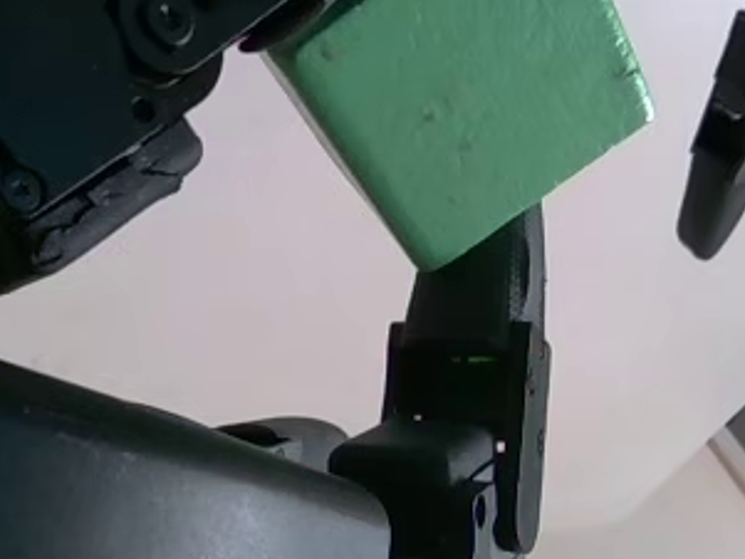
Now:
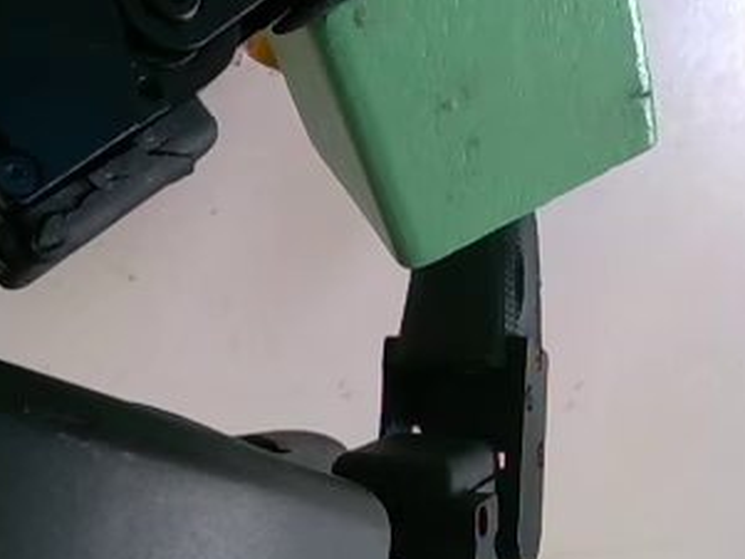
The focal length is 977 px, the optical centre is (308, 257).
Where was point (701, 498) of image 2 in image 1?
[608, 220]
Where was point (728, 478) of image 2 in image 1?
[632, 204]
